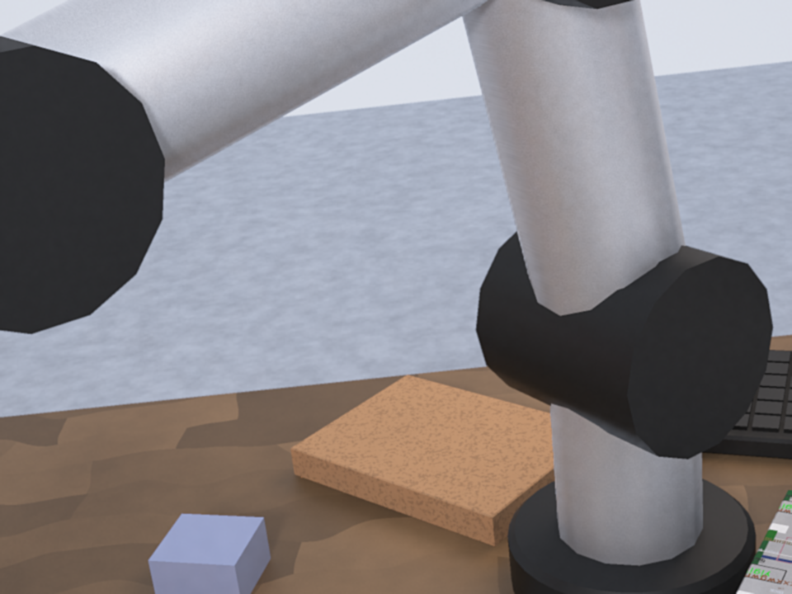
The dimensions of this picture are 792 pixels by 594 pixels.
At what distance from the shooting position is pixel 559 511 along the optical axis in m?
0.663

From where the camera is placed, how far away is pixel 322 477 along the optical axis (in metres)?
0.815

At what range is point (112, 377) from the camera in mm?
2931

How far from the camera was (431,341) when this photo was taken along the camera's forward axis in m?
2.928

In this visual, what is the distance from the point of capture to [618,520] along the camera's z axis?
63.4 cm

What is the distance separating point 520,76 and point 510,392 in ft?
1.343

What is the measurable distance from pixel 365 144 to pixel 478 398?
12.227 feet

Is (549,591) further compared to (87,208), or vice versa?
(549,591)

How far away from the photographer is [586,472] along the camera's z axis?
63.2cm

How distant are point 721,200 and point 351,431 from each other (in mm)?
2942

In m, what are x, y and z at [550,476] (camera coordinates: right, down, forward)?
(0.093, 0.108, 0.768)

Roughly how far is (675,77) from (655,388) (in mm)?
4564

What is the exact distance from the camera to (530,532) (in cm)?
67.8

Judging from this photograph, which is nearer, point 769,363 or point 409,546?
point 409,546

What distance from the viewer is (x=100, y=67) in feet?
1.421

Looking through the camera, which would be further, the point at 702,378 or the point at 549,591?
the point at 549,591

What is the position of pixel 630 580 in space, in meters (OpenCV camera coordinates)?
(0.116, 0.140, 0.630)
